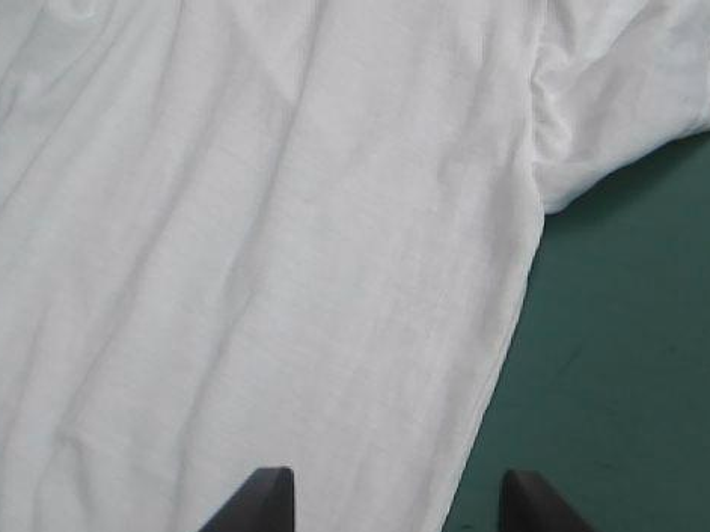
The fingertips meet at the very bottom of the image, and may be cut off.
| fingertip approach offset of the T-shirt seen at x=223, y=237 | 0.225 meters. |
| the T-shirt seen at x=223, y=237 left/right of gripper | Left. |
